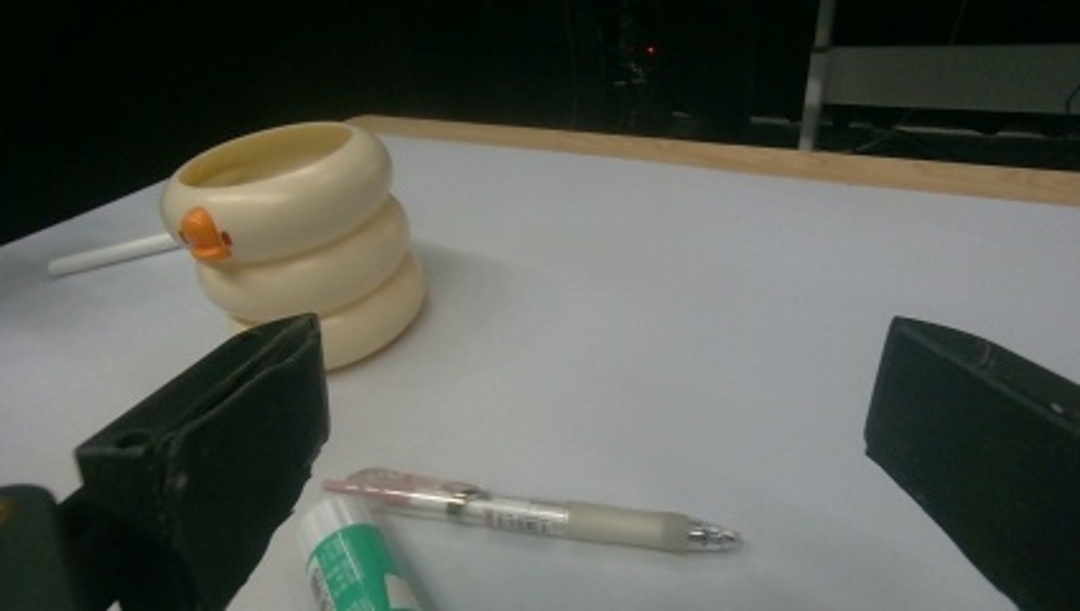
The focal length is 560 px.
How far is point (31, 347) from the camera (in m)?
0.331
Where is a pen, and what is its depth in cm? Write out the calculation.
Pixel: (536, 512)
Opposite edges: (327, 483), (741, 542)
Size in pixels = sqrt((741 - 327)**2 + (542 - 483)**2) = 418 px
True size ~ 15.2 cm
Distance = focal length * true size / size in pixels = 560 * 15.2 / 418 = 20.4 cm
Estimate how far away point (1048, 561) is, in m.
0.061
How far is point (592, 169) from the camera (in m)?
0.433
